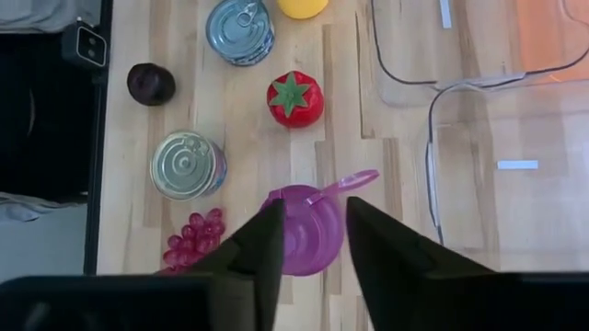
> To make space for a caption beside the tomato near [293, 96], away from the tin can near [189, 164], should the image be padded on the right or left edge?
Right.
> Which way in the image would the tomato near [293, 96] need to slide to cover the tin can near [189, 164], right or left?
Left.
